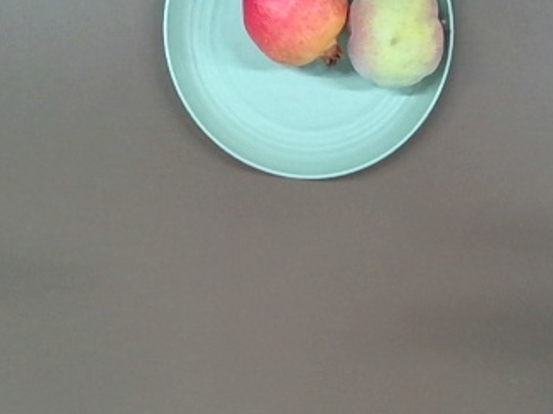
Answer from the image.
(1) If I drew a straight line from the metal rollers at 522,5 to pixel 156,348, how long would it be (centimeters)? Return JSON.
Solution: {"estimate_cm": null}
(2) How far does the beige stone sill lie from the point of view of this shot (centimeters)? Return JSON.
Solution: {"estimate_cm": null}
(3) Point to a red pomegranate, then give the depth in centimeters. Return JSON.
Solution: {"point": [295, 9], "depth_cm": 45.0}
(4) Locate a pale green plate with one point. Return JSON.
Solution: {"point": [284, 119]}
